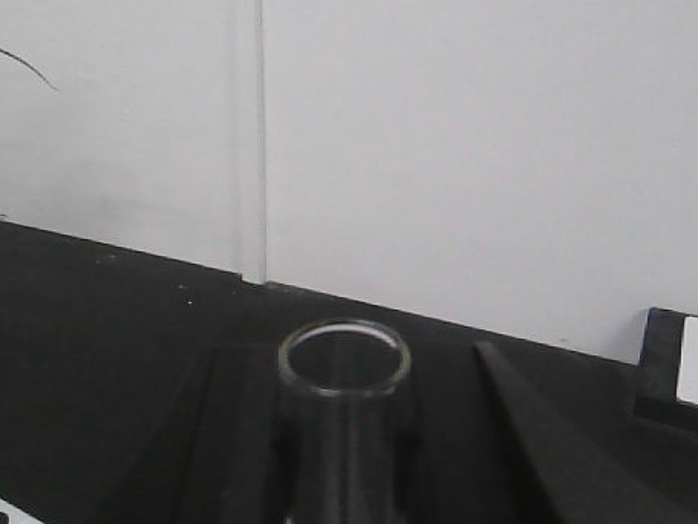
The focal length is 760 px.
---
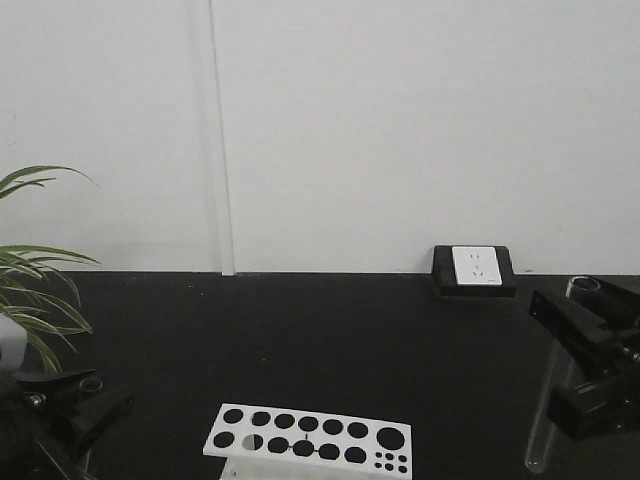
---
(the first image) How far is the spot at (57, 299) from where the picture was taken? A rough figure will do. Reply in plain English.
The depth at the spot at (57, 299) is 86 cm.
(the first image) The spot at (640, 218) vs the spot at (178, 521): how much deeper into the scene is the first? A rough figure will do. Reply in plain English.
Taking the spot at (178, 521) as the reference, the spot at (640, 218) is farther away by 64 cm.
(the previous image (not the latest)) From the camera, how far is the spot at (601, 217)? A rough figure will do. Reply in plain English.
The spot at (601, 217) lies at roughly 73 cm from the camera.
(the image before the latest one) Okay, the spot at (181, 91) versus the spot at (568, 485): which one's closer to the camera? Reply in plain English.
Measured from the camera, the closer of the spot at (181, 91) and the spot at (568, 485) is the spot at (568, 485).
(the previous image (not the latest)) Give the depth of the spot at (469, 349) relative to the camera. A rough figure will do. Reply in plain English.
Measured from the camera, the spot at (469, 349) is 12 cm away.
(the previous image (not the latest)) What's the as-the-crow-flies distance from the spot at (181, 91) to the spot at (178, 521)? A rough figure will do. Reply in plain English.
In the real scene, the spot at (181, 91) and the spot at (178, 521) are separated by 83 cm, point to point.
